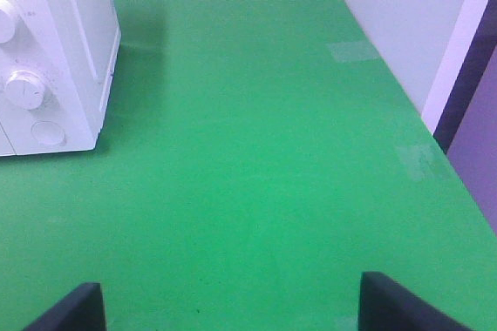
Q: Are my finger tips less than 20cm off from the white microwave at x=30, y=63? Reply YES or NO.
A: NO
